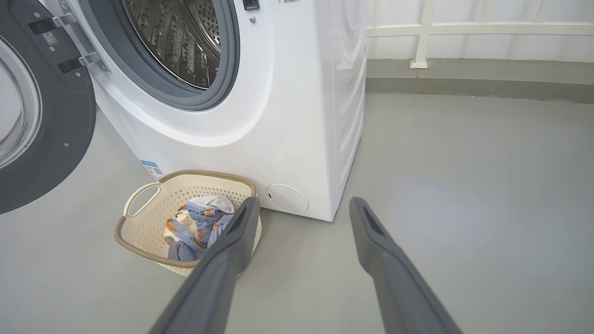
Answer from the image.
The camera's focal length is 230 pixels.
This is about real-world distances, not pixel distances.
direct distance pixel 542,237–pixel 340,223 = 40.1 cm
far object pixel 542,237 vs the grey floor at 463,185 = the grey floor at 463,185
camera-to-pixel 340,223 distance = 54.0 cm
